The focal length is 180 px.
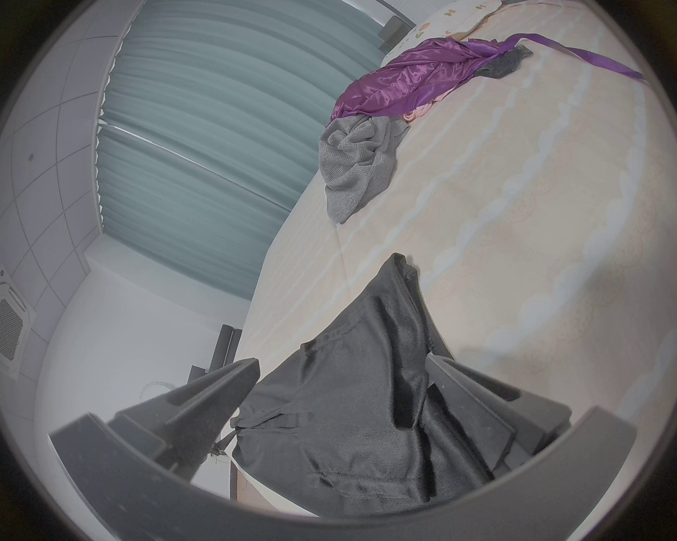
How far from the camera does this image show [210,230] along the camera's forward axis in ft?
5.52

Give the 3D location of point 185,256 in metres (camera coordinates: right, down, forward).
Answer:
(-1.885, -0.177, 1.839)

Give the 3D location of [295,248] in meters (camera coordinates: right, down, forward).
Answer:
(-0.145, -0.075, 0.607)

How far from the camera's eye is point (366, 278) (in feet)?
0.70

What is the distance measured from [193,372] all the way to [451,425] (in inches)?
98.18

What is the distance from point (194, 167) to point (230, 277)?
4.537 feet

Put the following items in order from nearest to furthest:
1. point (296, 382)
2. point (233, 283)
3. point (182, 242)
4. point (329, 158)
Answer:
point (296, 382) → point (329, 158) → point (182, 242) → point (233, 283)

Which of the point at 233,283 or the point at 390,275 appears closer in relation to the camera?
the point at 390,275

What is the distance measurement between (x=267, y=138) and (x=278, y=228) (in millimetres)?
838

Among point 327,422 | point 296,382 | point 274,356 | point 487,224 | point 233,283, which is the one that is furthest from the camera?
point 233,283

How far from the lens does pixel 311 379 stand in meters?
0.20

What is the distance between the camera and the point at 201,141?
1076 mm

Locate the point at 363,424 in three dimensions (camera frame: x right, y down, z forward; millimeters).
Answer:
(19, 120, 116)

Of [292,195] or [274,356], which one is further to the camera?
[292,195]

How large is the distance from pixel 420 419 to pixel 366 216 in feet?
0.84

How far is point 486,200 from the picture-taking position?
0.12m

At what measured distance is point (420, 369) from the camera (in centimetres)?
10.7

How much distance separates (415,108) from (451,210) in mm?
280

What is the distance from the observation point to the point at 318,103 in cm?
102.8

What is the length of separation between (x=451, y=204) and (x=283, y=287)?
1.580ft

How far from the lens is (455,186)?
5.86 inches

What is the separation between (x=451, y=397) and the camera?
62 millimetres

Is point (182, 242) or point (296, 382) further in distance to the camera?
point (182, 242)
